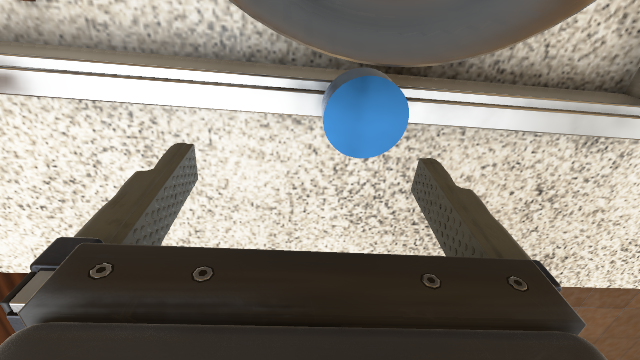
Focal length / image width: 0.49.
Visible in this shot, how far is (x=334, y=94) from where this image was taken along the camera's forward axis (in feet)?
0.696

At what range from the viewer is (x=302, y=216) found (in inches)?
13.78

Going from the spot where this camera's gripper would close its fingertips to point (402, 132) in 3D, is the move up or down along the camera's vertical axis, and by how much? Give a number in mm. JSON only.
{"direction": "up", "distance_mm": 28}

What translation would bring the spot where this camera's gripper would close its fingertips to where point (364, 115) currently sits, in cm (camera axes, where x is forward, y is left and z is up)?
(5.7, -3.7, 3.8)

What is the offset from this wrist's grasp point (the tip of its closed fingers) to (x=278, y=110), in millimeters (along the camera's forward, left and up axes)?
(78, 25, 46)

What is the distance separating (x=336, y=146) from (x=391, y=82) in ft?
0.188

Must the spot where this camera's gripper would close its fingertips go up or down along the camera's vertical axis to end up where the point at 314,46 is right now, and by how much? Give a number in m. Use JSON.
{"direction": "up", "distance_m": 0.068}

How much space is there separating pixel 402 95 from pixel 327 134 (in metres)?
0.057

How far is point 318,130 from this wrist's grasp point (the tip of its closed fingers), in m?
0.142

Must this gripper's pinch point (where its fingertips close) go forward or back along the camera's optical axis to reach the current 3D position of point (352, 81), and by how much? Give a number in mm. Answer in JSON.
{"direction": "forward", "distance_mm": 45}

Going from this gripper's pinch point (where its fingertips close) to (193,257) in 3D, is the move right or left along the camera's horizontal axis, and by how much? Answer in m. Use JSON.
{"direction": "left", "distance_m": 0.023}

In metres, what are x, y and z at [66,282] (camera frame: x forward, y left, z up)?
(0.064, 0.050, -0.020)

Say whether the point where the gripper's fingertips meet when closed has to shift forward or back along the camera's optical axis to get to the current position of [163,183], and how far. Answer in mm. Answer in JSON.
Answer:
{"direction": "back", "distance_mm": 42}

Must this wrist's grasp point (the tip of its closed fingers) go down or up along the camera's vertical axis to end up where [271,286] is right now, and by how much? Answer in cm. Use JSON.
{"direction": "down", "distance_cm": 2.8}

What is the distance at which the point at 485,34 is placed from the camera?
191mm

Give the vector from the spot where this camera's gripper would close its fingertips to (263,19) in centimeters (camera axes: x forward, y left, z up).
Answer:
(0.6, 2.4, 7.9)

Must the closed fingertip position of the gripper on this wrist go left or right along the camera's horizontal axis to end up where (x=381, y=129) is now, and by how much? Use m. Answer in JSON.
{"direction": "right", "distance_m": 0.049}

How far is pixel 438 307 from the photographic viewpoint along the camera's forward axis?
0.218ft

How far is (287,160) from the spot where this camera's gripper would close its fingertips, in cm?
15.3

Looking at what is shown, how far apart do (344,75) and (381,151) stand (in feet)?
0.198
